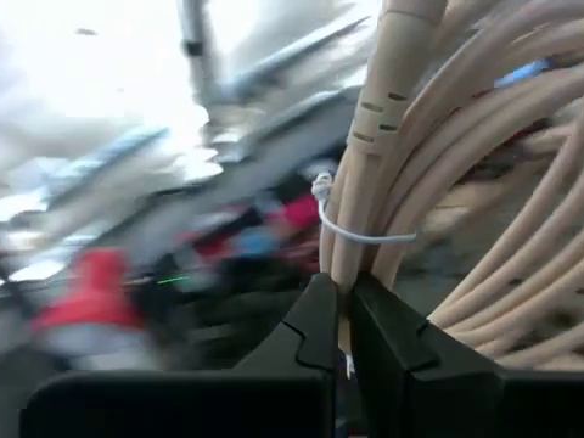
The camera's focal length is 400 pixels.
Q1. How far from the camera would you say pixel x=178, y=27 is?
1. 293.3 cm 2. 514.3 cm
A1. 1

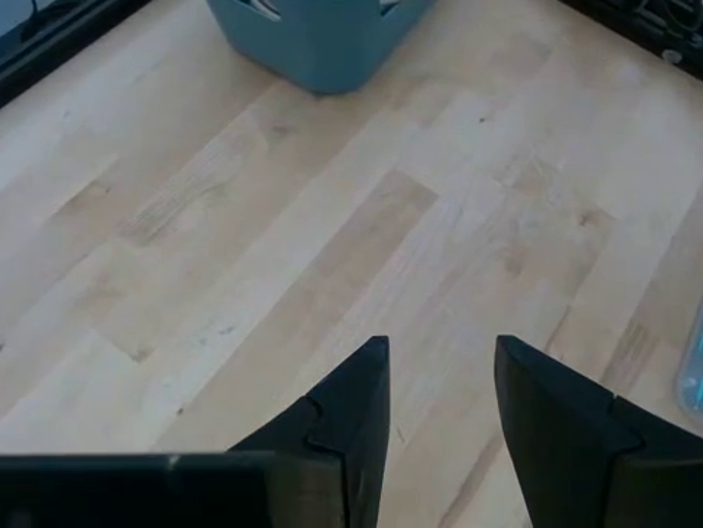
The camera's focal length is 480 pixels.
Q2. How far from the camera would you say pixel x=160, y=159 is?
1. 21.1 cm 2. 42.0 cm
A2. 2

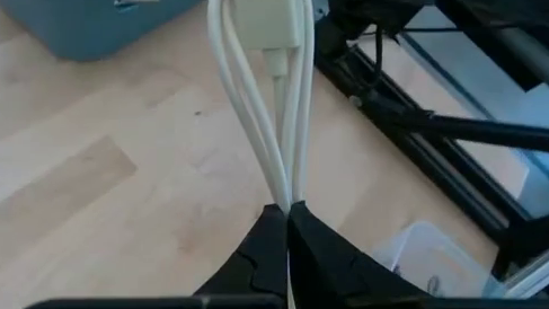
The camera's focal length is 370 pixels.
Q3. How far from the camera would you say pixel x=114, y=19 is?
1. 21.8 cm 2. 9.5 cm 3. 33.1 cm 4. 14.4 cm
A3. 3

